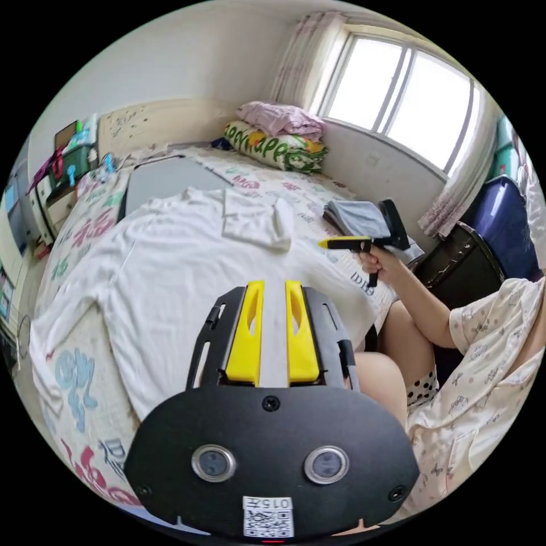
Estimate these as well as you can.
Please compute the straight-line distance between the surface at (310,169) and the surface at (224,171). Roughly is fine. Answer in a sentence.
That's roughly 48 in.
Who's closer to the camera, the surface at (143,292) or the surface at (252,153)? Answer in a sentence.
The surface at (143,292) sits closer.
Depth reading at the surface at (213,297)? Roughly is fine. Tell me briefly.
17 in, roughly.
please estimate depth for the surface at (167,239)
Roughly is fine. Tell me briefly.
20 in.
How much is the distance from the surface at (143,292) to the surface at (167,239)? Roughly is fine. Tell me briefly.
About 9 in apart.
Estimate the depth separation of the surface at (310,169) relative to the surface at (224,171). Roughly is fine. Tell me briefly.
By about 24 in.
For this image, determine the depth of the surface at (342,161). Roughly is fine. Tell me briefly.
Roughly 66 in.
